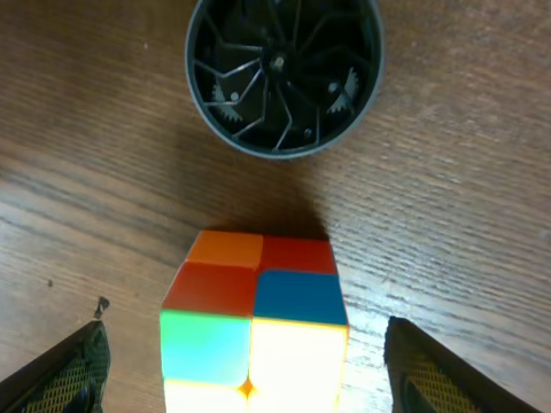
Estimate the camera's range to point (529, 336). In this image, the depth of point (529, 336) is roughly 15.3 cm.
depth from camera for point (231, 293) The estimated depth of point (231, 293) from the camera is 10.8 cm.
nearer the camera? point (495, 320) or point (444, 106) In this photo, of point (495, 320) and point (444, 106), the one closer to the camera is point (444, 106).
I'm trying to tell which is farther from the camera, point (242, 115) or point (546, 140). Of point (242, 115) and point (546, 140), the more remote from the camera is point (546, 140).
